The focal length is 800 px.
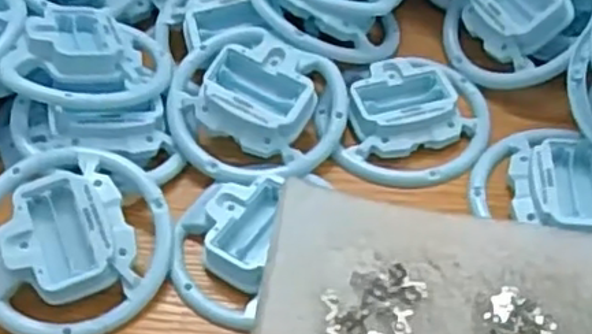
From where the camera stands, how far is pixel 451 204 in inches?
17.63

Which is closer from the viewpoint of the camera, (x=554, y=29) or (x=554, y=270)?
(x=554, y=270)

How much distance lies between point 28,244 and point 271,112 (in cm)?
14.8

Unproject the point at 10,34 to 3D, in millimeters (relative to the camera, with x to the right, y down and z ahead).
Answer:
(-163, -75, 453)

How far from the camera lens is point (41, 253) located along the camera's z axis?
395 mm

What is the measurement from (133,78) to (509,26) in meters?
0.23

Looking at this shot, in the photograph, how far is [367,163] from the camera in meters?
0.46

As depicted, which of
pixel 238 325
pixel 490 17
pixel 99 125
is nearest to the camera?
pixel 238 325

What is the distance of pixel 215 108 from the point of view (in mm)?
453

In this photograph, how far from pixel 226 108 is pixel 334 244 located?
102mm

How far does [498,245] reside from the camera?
1.357 feet

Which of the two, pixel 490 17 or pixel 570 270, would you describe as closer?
pixel 570 270

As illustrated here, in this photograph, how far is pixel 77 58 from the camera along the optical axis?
447 millimetres

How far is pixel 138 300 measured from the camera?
40.2 centimetres

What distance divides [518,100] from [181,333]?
0.27 metres

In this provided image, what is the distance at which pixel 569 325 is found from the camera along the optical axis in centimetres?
39.0

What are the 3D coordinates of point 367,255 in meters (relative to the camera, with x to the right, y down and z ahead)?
(0.037, 0.046, 0.412)

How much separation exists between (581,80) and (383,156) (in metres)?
0.12

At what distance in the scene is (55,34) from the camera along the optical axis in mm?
455

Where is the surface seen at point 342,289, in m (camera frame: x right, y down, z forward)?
(0.023, 0.061, 0.397)

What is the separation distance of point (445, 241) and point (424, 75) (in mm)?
115

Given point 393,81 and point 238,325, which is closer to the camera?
point 238,325

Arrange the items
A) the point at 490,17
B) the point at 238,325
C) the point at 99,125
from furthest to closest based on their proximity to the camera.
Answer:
the point at 490,17
the point at 99,125
the point at 238,325
